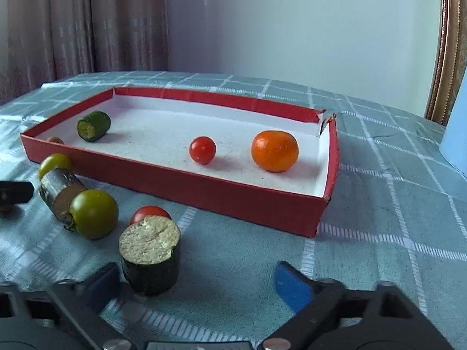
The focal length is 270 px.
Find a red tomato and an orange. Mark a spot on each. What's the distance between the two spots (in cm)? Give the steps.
Red tomato: at (203, 148), depth ≈ 25.0 cm
Orange: at (274, 149), depth ≈ 23.3 cm
Gap across the image ≈ 6.2 cm
Depth gap = 25.0 - 23.3 = 1.7 cm
Total distance = sqrt(gap across the image^2 + depth gap^2) = sqrt(6.2^2 + 1.7^2) = 6.4 cm
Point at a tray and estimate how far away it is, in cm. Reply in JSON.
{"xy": [229, 192], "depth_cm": 18.4}
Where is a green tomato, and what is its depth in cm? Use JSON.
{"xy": [94, 210], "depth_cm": 17.2}
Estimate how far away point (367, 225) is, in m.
0.19
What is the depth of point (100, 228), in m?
0.17
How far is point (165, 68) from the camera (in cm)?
129.7
